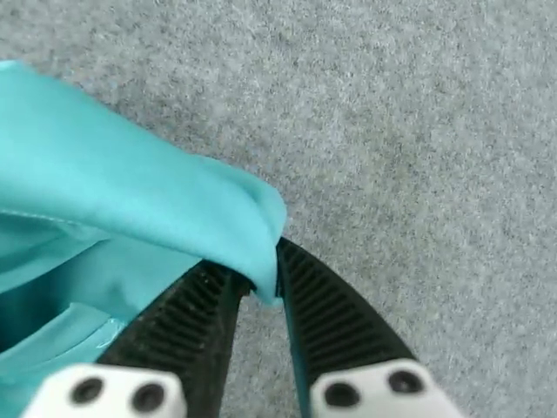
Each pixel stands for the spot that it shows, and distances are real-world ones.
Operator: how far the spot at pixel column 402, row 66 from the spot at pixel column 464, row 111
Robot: 5.4 centimetres.
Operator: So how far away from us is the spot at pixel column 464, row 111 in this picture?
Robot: 25.4 centimetres.
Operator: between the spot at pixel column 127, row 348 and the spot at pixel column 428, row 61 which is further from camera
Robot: The spot at pixel column 428, row 61.
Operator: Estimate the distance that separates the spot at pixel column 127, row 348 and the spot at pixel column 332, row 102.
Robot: 17.0 centimetres.
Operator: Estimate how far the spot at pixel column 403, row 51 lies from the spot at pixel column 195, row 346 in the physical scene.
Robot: 21.2 centimetres.
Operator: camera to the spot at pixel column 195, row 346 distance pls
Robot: 8.9 centimetres.
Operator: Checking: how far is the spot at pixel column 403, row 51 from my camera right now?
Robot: 23.5 centimetres.
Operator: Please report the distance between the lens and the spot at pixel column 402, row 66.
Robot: 23.5 centimetres.
